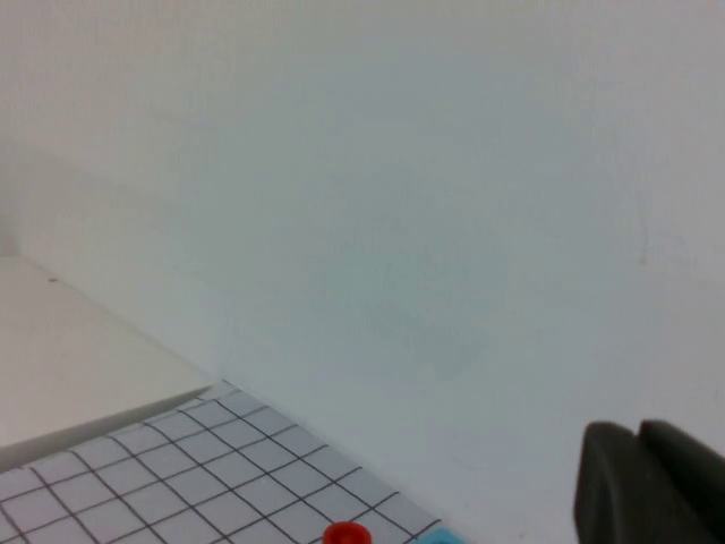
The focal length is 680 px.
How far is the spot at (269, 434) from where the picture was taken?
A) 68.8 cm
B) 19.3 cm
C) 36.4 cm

A)

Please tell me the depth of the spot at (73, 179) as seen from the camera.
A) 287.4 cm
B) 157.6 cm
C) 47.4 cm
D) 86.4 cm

D)

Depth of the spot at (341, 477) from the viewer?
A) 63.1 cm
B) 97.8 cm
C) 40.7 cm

A)

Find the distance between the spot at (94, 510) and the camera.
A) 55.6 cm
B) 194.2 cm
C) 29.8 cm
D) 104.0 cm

A)

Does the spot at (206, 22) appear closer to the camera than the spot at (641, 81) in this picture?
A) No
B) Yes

A)

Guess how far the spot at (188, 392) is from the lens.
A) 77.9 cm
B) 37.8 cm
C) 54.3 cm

A)

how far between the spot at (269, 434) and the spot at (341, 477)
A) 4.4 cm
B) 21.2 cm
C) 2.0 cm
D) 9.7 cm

D)

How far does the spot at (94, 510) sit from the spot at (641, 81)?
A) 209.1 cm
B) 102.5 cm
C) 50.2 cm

C)

